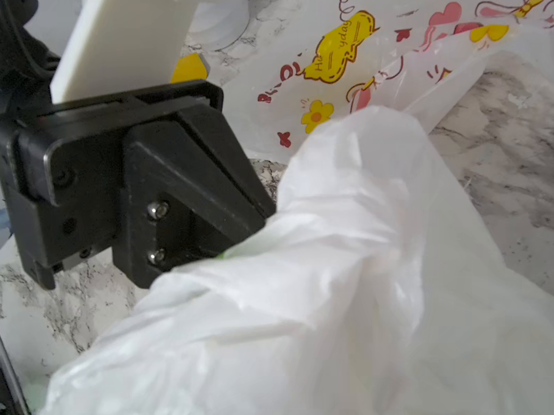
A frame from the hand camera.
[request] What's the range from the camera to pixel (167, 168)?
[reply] Its depth is about 11.5 centimeters.
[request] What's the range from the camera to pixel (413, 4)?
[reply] Its depth is about 37.4 centimeters.
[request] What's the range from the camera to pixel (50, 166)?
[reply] Its depth is about 10.4 centimeters.
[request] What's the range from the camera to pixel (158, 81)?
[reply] Its depth is about 14.9 centimeters.
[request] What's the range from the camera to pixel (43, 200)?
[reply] Its depth is about 11.2 centimeters.
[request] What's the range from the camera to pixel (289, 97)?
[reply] Its depth is about 37.1 centimeters.
